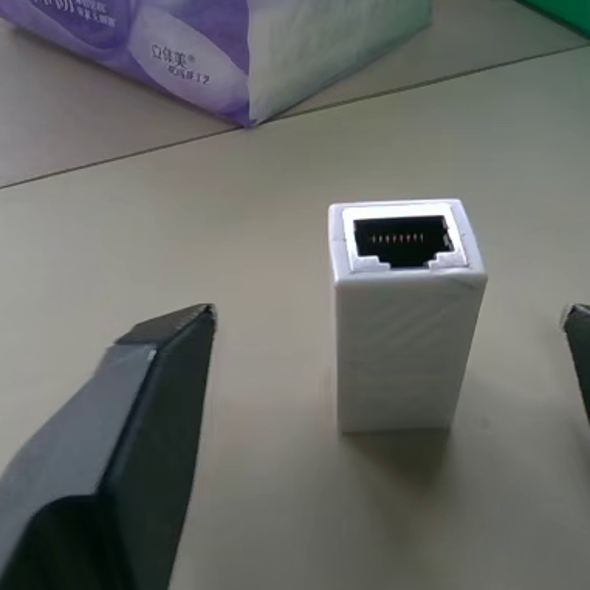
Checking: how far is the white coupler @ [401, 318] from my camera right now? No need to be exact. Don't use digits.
Nine centimetres.
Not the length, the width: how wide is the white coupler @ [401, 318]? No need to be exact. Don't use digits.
Two centimetres.
